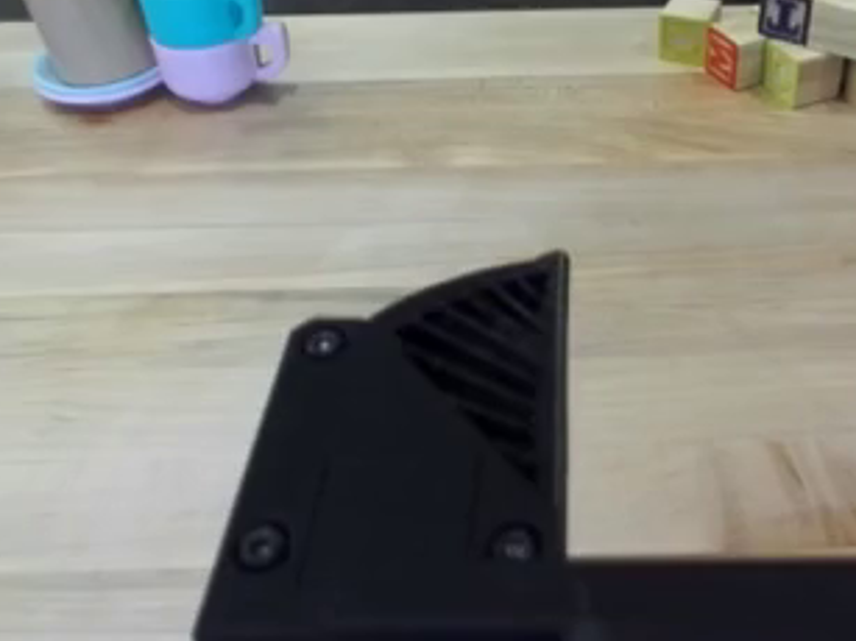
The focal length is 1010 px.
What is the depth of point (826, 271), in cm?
44.9
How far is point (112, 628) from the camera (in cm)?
31.8
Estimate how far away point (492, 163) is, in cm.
52.2
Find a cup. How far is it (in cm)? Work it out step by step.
Location: (82, 6)
Endpoints: (42, 35), (135, 4)
Span in pixels = √((135 − 42)² + (35 − 4)²) = 98 px
Actual span ≈ 5.1 cm
Distance = focal length × actual span ÷ span in pixels = 1010 × 5.1 ÷ 98 = 52.6 cm
